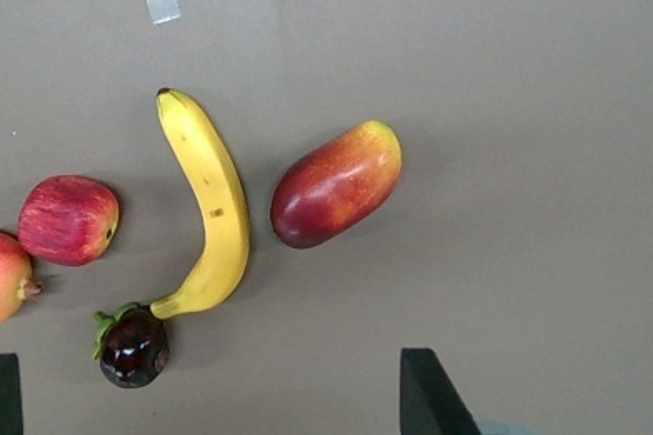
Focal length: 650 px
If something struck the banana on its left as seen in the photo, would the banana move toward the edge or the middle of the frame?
the middle

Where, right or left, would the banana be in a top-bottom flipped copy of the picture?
left

